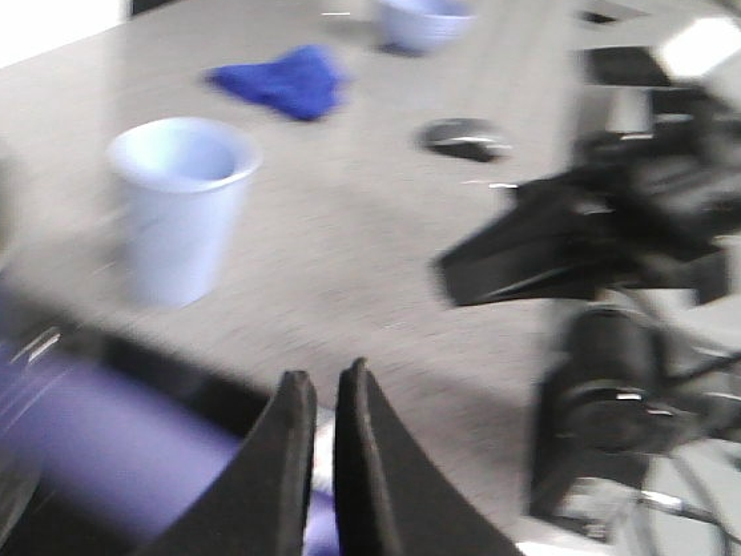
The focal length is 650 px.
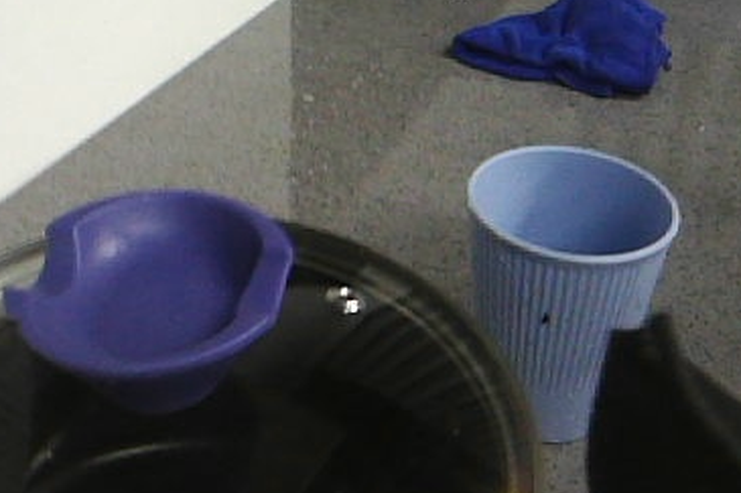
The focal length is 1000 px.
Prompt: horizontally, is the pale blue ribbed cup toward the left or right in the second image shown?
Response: right

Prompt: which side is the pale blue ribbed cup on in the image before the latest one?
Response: left

